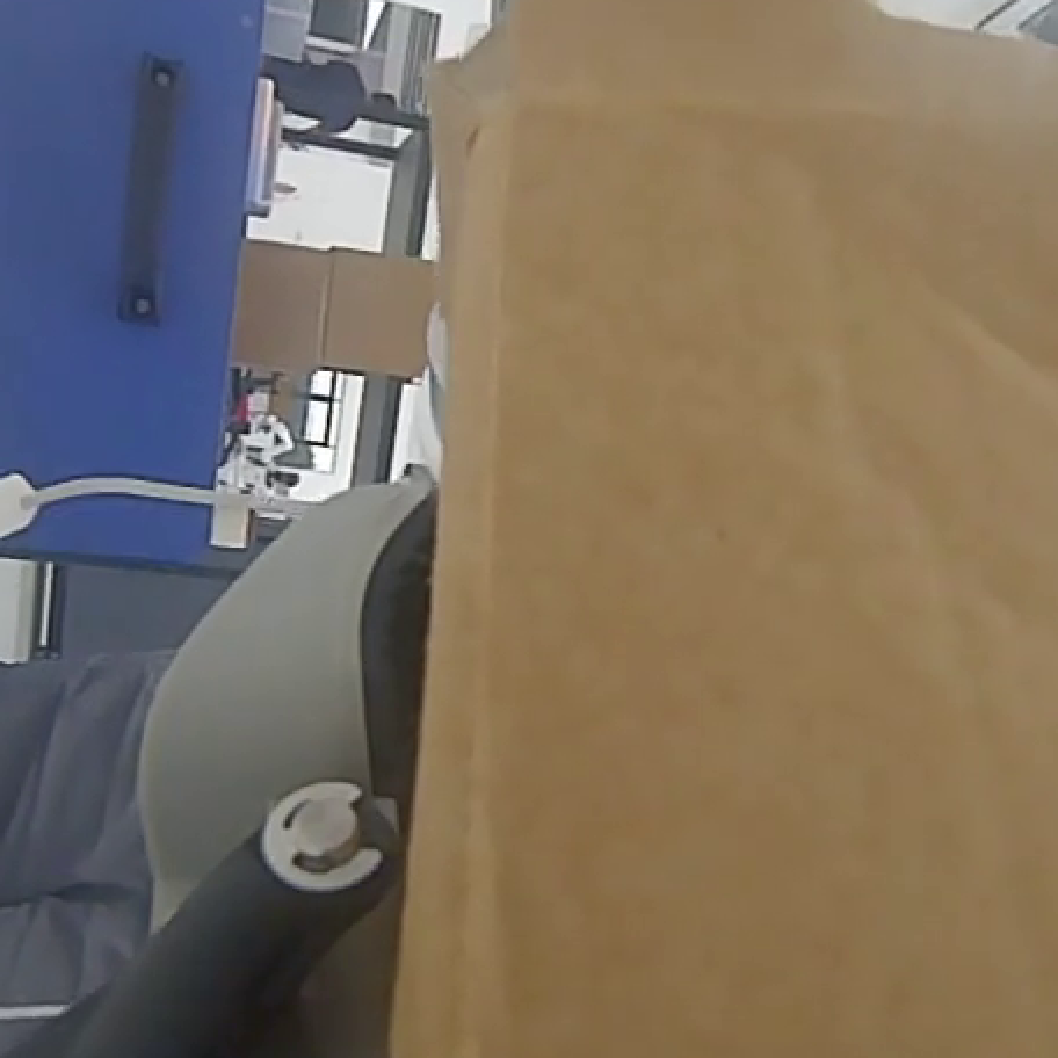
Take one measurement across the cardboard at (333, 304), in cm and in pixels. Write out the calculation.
Real size ≈ 7.9 cm
Edge pixels: (327, 367), (340, 250)
Size in pixels = sqrt((340 - 327)^2 + (367 - 250)^2) = 118 px
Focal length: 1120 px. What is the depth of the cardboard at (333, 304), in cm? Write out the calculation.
Depth = focal length * real size / size in pixels = 1120 * 7.9 / 118 = 75.0 cm
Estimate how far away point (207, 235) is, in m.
0.614
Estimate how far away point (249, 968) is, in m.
0.079
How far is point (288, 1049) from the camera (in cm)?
8.0
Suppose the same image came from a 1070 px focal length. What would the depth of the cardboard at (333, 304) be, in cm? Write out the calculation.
Depth = focal length * real size / size in pixels = 1070 * 7.9 / 118 = 71.6 cm
